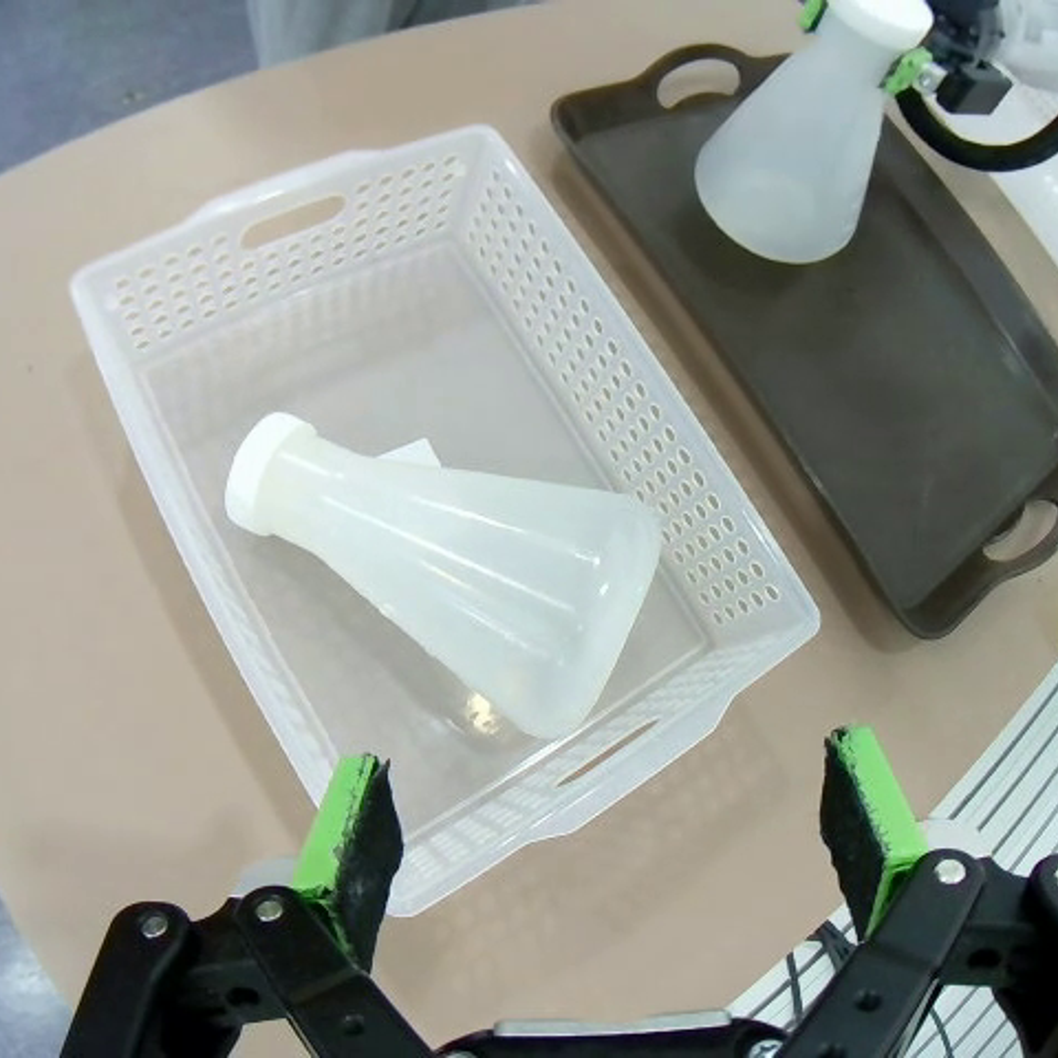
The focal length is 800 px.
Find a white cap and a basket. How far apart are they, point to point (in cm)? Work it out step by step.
White cap: at (254, 457), depth ≈ 30.2 cm
Basket: at (430, 309), depth ≈ 40.1 cm
Gap across the image ≈ 10.2 cm
Depth gap = 40.1 - 30.2 = 9.9 cm
Distance = √(gap across the image² + depth gap²) = √(10.2² + 9.9²) = 14.2 cm
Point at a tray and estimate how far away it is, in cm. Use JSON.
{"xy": [907, 373], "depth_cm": 48.6}
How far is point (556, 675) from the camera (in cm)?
28.6
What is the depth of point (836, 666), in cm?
41.5
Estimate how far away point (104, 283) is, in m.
0.286
